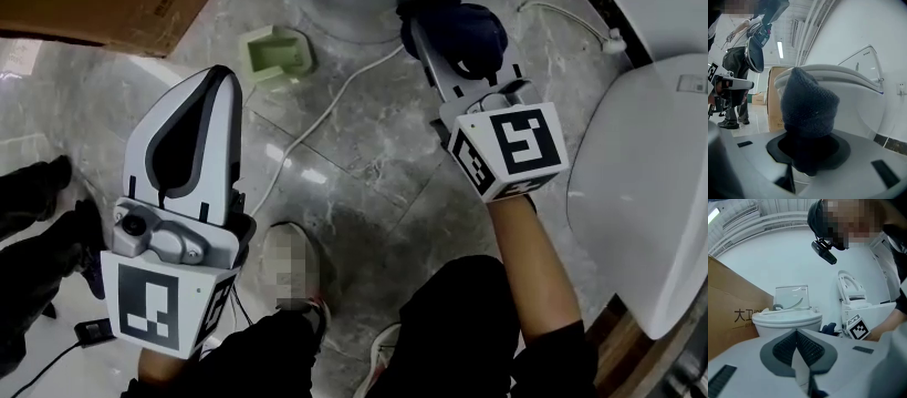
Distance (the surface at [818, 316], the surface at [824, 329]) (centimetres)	7.0
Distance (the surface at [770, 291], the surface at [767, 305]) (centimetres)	30.7
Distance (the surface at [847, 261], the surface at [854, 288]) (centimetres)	71.2
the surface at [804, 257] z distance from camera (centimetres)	99.8
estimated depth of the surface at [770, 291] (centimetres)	81.0
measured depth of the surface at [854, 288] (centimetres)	81.9
